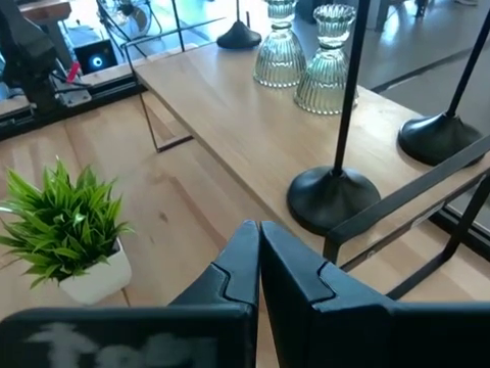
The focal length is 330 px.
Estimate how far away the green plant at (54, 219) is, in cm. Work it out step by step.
Physical size ≈ 9.6 cm
Edges: (43, 173), (69, 276)
Size in pixels = √((69 − 43)² + (276 − 173)²) = 106 px
Distance = focal length × physical size / size in pixels = 330 × 9.6 / 106 = 29.9 cm
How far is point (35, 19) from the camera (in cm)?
138.8
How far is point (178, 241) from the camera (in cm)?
41.8
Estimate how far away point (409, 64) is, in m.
2.530
